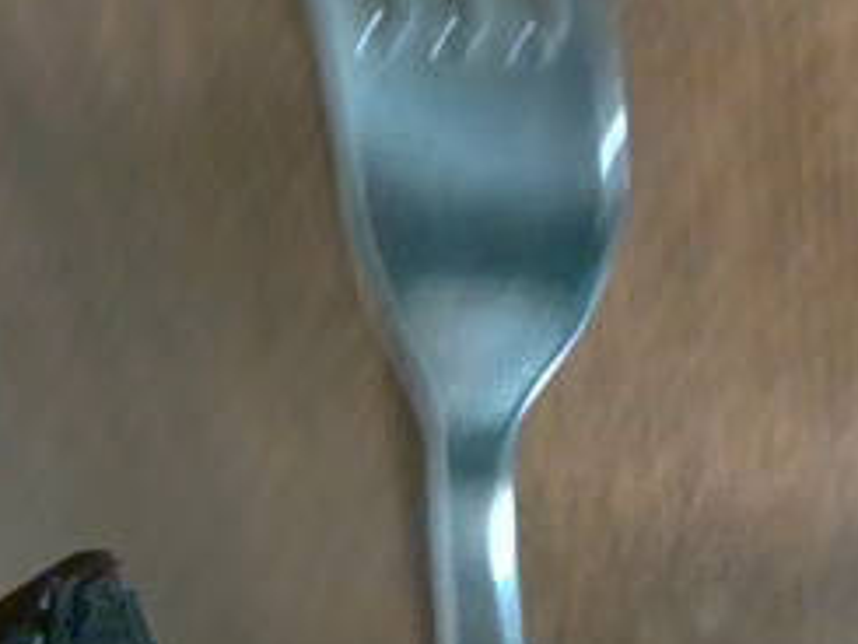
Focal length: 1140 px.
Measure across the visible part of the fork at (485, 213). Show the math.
True size: about 2.9 cm
Edge pixels: (350, 239), (629, 187)
Apparent size = sqrt((629 - 350)^2 + (239 - 187)^2) = 284 px
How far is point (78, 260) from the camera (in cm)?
12.2
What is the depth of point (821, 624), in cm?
12.1
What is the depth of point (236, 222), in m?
0.116
